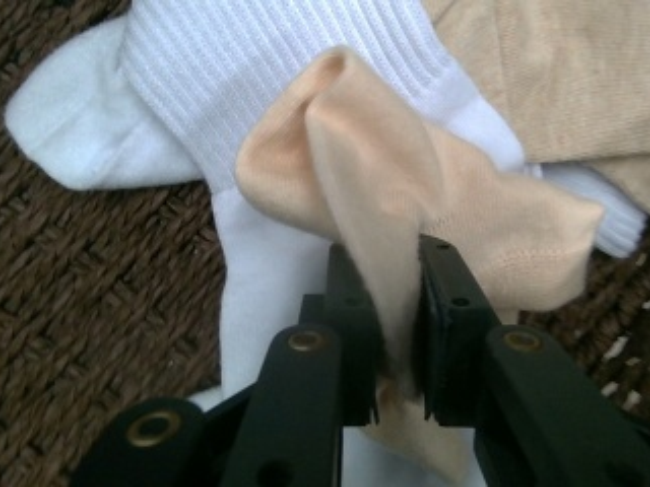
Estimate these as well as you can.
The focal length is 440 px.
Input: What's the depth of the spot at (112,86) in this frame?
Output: 111 millimeters, roughly.
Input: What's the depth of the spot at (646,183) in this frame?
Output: 129 millimeters, roughly.
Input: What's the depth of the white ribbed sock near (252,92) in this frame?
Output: 108 millimeters, roughly.
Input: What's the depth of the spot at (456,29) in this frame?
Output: 112 millimeters, roughly.
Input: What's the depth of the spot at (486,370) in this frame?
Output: 70 millimeters, roughly.
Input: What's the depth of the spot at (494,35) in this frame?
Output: 117 millimeters, roughly.
